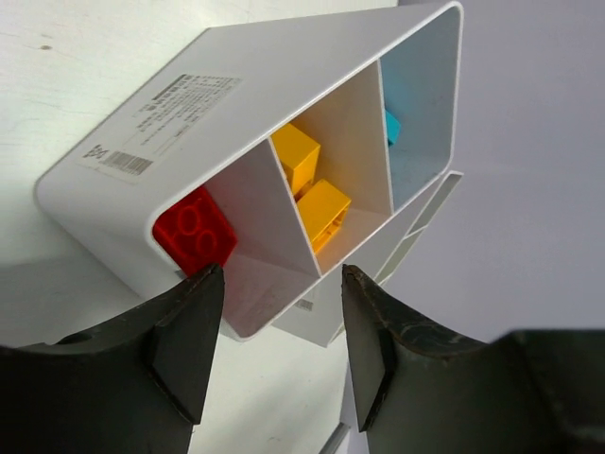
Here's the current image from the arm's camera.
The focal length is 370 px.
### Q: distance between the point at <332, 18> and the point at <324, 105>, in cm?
4.5 centimeters

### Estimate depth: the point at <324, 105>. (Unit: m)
0.167 meters

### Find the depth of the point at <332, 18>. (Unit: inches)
6.9 inches

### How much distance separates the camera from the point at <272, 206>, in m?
0.159 meters

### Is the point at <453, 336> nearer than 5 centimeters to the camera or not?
no

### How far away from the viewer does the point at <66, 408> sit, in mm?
52 millimeters

